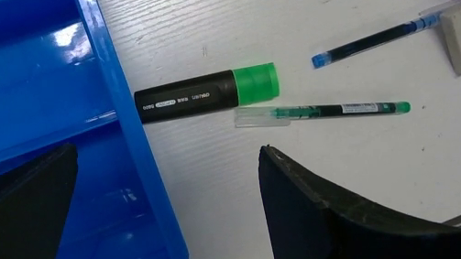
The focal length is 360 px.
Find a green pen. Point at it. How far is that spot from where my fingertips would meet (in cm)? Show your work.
Where the fingertips would meet: at (166, 153), depth: about 14.9 cm
Green pen: at (247, 117), depth: about 27.2 cm
Forward = object depth - fingertip depth = 27.2 - 14.9 = 12.3 cm
Right of the fingertips: about 5.7 cm
Down from the fingertips: about -1.3 cm
Straight-line distance = sqrt(forward^2 + right^2 + down^2) = sqrt(12.3^2 + 5.7^2 + (-1.3)^2) = 13.6 cm
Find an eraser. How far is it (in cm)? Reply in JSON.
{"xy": [459, 21], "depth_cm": 26.8}
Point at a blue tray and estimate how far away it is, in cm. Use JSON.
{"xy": [7, 72], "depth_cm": 25.2}
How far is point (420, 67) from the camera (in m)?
0.289
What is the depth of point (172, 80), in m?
0.268
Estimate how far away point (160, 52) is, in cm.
26.6
